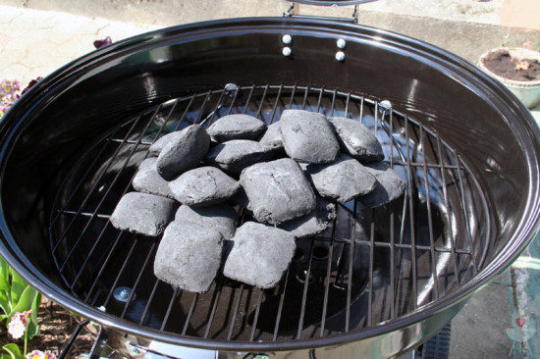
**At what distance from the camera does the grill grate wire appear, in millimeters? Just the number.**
716

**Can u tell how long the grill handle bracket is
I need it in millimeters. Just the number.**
91

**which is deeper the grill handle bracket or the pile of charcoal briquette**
grill handle bracket

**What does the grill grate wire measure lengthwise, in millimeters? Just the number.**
428

